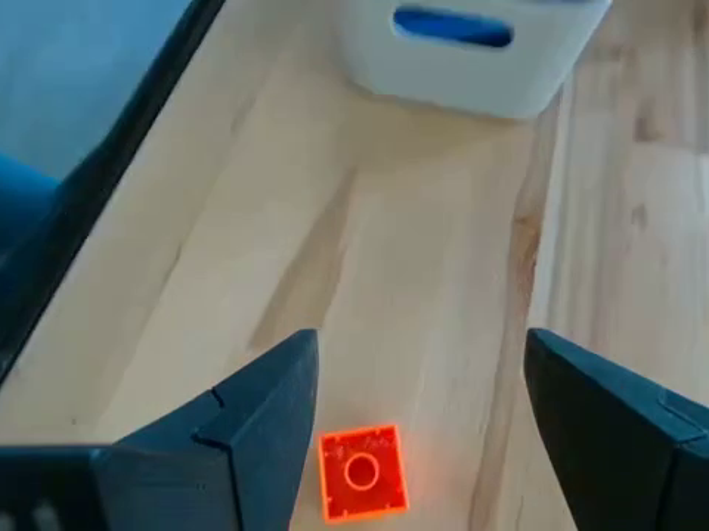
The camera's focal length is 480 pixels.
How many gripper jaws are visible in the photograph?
Two gripper jaws are visible.
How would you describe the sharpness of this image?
The image is somewhat soft, with little fine detail visible.
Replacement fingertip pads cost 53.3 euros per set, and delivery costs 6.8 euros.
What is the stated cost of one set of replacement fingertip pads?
One set of replacement fingertip pads costs 53.3 euros.
Which way should you move, and how far in each direction, so you point directly at the small orange-red block at x=361, y=472?
Move the gripper 1.9 centimeters to the left and 8.2 centimeters down.
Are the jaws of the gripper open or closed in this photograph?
The jaws of the gripper are open, with a wide gap between them.
What's the camera's distance to the small orange-red block at x=361, y=472?
That's 18.2 centimeters.
